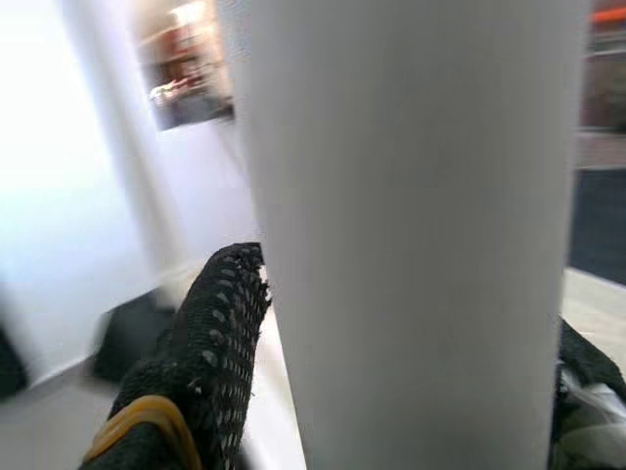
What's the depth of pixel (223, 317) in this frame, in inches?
2.6 inches

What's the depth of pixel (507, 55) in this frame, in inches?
1.6 inches

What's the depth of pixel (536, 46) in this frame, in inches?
1.6 inches

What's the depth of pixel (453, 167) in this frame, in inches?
1.7 inches

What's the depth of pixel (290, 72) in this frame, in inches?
1.6 inches

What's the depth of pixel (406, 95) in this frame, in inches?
1.6 inches

